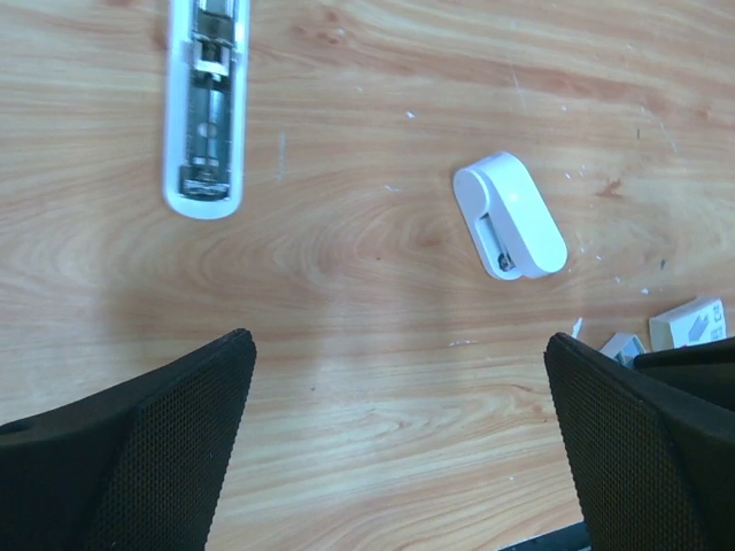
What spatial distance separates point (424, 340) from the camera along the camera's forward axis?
0.253 metres

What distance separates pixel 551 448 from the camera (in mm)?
282

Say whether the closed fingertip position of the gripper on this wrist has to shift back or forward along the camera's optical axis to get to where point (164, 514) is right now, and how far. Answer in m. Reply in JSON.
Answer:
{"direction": "back", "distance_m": 0.051}

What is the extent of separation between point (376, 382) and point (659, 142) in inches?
9.90

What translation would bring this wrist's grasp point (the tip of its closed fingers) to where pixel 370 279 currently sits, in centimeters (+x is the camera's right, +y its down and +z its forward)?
(-0.8, -1.8, 9.3)

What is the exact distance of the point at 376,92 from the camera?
24.5 centimetres

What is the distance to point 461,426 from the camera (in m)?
0.260

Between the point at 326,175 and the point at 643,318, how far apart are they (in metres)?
0.227

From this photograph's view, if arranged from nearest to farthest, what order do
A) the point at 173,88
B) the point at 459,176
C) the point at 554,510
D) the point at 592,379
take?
1. the point at 592,379
2. the point at 173,88
3. the point at 459,176
4. the point at 554,510

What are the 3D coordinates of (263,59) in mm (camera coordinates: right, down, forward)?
(-46, -97, 225)

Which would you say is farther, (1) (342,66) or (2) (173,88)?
(1) (342,66)

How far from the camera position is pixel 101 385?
0.656 ft

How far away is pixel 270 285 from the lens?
225mm

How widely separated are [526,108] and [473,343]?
138 mm

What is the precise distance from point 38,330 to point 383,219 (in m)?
0.149

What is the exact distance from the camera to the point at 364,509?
0.239m

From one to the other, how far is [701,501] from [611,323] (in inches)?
10.02

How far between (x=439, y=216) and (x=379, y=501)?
0.146m

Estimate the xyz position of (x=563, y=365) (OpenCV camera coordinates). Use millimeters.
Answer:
(53, 24, 130)

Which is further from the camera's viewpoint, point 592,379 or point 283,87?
point 283,87

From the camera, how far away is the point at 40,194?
7.62 inches

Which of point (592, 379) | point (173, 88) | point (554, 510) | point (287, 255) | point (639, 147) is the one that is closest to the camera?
point (592, 379)

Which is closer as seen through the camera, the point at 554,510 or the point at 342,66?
the point at 342,66

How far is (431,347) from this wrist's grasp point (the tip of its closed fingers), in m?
0.109

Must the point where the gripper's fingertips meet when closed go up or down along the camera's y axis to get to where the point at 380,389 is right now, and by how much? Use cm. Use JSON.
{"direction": "down", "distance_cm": 3.6}

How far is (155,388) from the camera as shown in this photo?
99 mm

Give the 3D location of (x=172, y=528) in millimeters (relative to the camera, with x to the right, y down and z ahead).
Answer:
(-39, 51, 101)
